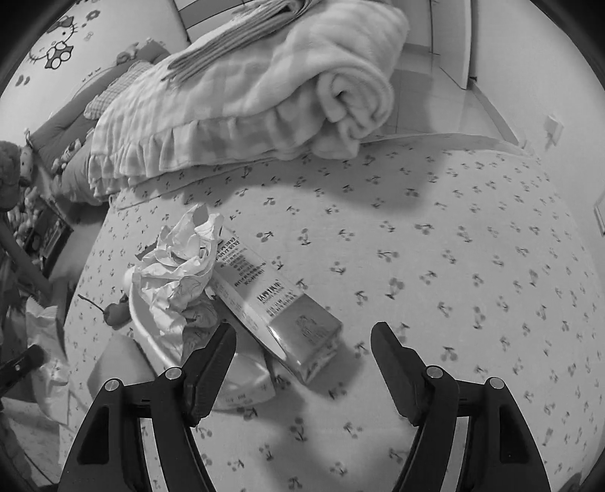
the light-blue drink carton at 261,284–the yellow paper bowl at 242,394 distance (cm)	7.1
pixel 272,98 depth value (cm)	16.3
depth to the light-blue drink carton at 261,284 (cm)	13.6
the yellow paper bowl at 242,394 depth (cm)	12.7
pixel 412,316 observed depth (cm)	15.7
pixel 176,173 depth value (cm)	29.0
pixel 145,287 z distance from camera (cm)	11.7
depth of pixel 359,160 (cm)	24.5
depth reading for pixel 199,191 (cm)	27.7
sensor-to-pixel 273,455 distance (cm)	12.6
